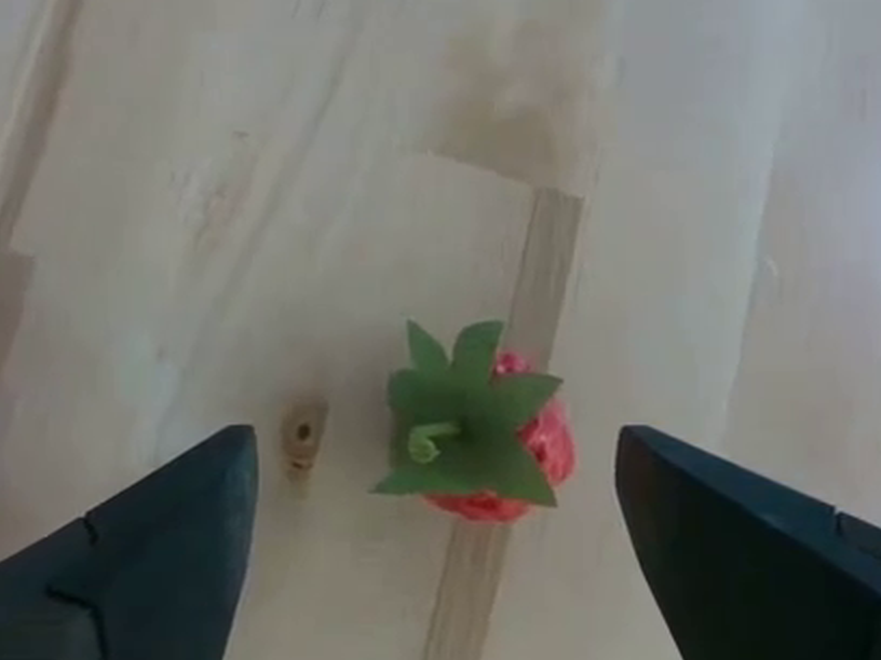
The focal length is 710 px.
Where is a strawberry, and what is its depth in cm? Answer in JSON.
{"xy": [482, 456], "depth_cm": 12.0}
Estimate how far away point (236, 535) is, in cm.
9.0
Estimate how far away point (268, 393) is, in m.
0.144
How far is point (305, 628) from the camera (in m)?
0.139
